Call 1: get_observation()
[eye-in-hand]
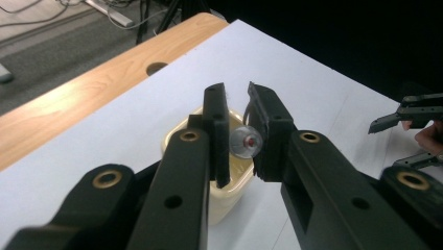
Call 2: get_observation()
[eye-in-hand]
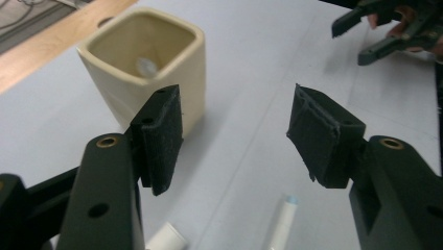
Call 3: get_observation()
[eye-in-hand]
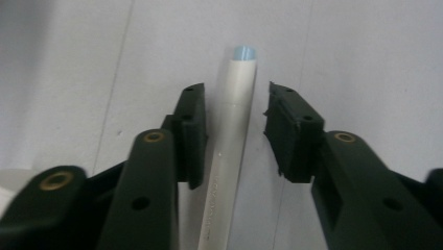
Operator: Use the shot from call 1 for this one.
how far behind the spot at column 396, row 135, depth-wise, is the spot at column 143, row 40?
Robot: 1025 mm
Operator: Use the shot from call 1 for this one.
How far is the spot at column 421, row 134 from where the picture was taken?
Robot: 347 mm
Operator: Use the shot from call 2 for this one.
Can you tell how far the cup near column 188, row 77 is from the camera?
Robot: 191 mm
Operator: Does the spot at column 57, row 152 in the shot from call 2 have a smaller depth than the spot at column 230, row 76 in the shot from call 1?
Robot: Yes
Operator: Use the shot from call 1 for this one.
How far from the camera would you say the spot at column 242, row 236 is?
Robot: 258 mm
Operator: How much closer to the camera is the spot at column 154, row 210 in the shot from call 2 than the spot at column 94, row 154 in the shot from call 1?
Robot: 76 mm
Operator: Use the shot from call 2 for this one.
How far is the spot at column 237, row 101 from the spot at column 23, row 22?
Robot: 1660 mm
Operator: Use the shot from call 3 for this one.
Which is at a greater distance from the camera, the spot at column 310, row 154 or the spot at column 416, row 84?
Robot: The spot at column 416, row 84
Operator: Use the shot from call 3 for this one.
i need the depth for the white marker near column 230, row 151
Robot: 102 mm
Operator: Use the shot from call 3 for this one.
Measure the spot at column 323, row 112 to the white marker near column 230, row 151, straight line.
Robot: 53 mm
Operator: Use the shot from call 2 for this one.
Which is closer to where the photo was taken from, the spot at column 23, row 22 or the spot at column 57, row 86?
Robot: The spot at column 57, row 86
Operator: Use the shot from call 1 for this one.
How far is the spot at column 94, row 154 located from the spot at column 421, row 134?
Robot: 474 mm
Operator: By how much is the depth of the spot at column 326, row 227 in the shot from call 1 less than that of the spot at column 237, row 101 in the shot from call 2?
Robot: 236 mm
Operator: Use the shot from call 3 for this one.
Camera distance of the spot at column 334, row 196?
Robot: 62 mm
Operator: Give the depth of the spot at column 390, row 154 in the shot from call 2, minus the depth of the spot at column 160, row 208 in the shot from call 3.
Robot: 22 mm
